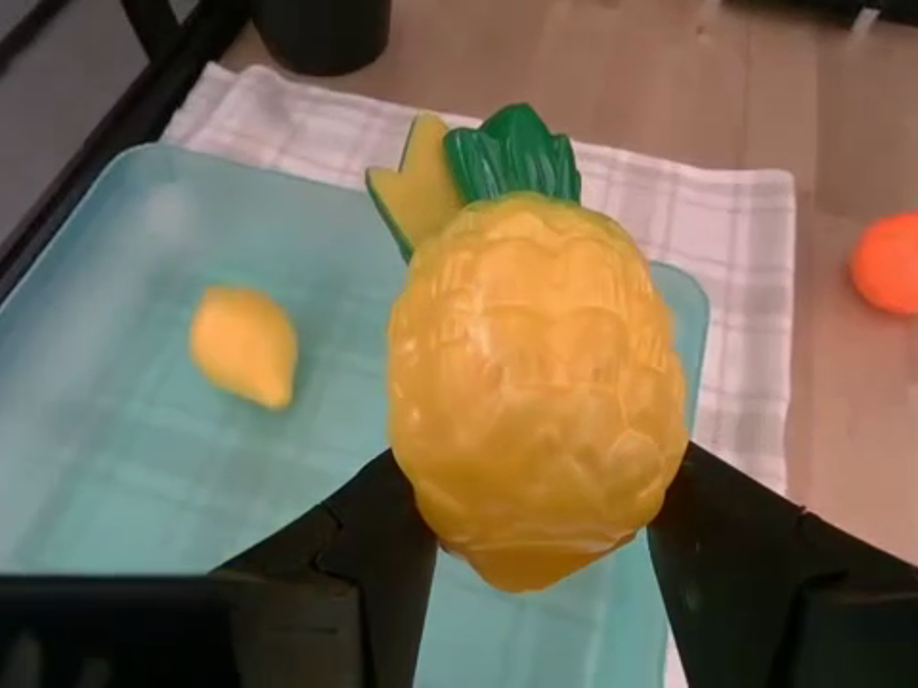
If a detector's box for the bumpy yellow fruit seen at 540,381 landed squarely on the yellow lemon seen at 241,333, is the box displaced to the left or right of where it belongs?
left

If you read the image row by row starting at the bottom edge, which of the green leaf seen at 509,159 or the bumpy yellow fruit seen at 540,381 comes up first?
the bumpy yellow fruit

Which way in the image should the yellow lemon seen at 241,333 be dragged so it ends up nearer the bumpy yellow fruit seen at 540,381, right or left?
right

